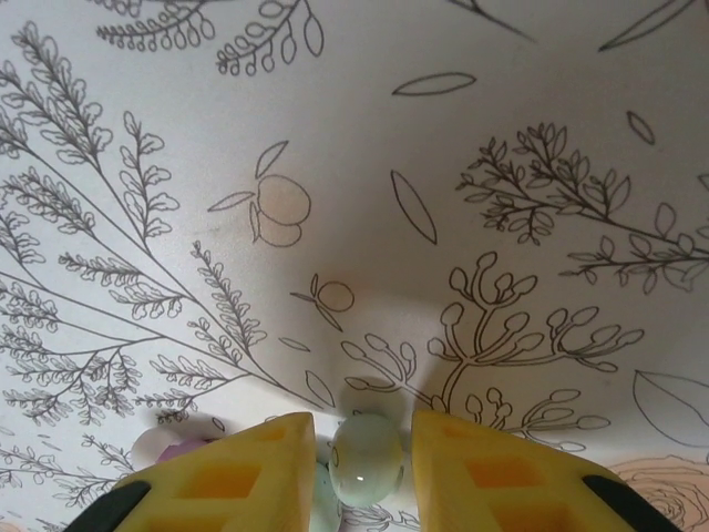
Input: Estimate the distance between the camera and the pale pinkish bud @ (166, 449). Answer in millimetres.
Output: 106
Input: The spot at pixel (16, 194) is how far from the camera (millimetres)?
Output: 81
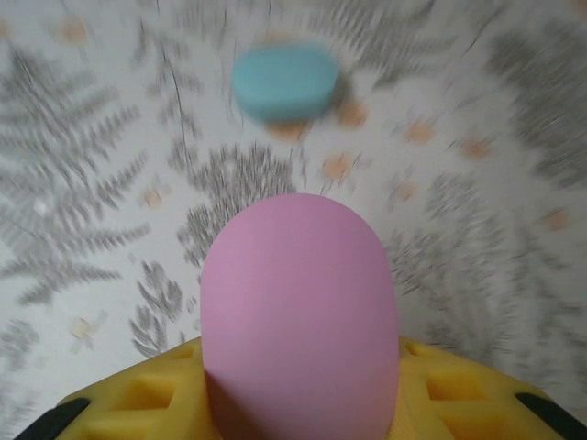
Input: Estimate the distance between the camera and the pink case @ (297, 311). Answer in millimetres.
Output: 67
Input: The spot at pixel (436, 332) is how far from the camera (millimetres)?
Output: 186
